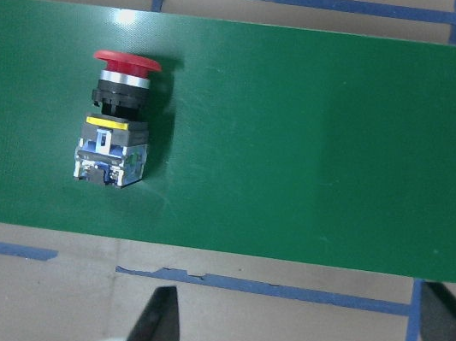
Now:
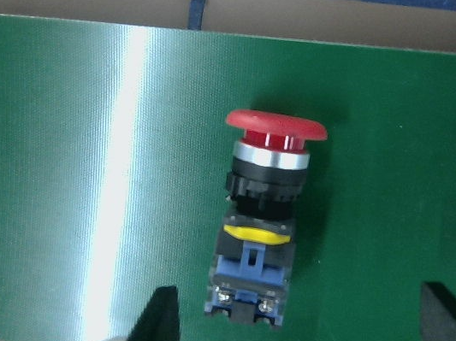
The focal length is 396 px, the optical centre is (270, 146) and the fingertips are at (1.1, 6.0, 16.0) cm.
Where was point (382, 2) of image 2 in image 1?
[290, 4]
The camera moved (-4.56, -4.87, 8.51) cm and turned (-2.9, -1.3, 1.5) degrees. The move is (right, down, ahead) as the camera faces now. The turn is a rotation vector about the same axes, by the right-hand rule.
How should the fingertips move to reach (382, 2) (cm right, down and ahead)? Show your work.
Same point in image 1: (290, 4)
Lens distortion: small
With the camera's turn undone = (290, 4) rotated by (2.9, 1.3, -1.5) degrees = (295, -20)
Shift in x = 295 - 382 = -87 px
Pixels from centre = 295 - 270 = 25 px
Depth = (focal length × move right - pixels from centre × move ahead) / shift = (396 × (-4.56) - 25 × 8.51) / (-87) = (-1805.76 - 212.75) / (-87) = -2018.51 / (-87) = 23.2 cm
Right of the camera = (x - centre x) × depth / focal length = (382 - 270) × 23.2 / 396 = 6.6 cm
Down from the camera = (y - centre y) × depth / focal length = (2 - 146) × 23.2 / 396 = -8.4 cm
Offset = (right, down, depth) - fingertips = (6.6, -8.4, 23.2) - (1.1, 6.0, 16.0) = (5.5, -14.4, 7.2) cm
Is that point where the fingertips would close? no
